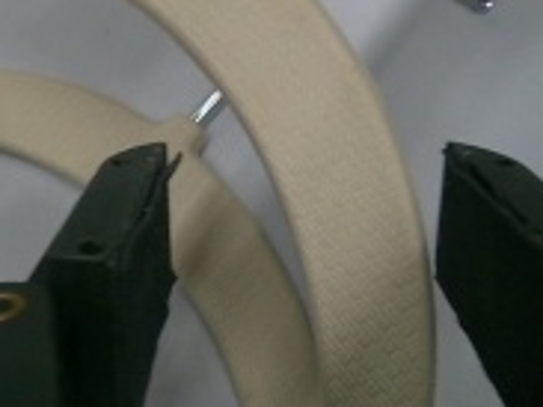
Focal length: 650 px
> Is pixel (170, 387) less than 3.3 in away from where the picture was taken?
No
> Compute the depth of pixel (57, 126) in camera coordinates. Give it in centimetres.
13.1 cm
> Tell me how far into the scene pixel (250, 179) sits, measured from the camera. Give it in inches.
5.2 in
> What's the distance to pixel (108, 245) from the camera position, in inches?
2.7 in
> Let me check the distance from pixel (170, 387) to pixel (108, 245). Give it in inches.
2.3 in
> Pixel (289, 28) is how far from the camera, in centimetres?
9.3 cm
